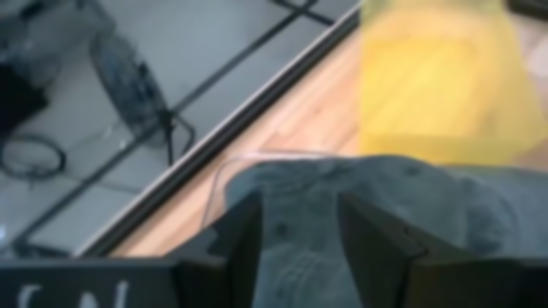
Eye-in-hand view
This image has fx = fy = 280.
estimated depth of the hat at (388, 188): 19.4 cm
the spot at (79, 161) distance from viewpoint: 150.9 cm
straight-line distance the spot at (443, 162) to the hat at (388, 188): 19.5 cm
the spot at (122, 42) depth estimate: 110.9 cm
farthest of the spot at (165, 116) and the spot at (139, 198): The spot at (165, 116)
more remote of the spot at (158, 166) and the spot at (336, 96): The spot at (158, 166)
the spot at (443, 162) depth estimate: 34.0 cm
